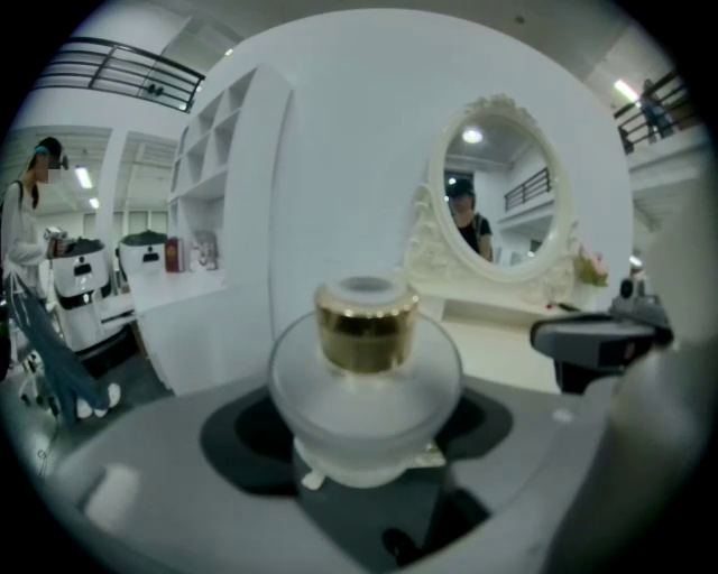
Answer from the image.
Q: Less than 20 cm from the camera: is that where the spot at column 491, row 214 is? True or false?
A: False
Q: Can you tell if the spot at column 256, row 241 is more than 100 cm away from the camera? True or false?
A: False
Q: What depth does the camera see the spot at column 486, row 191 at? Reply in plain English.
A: The depth is 45.0 cm.
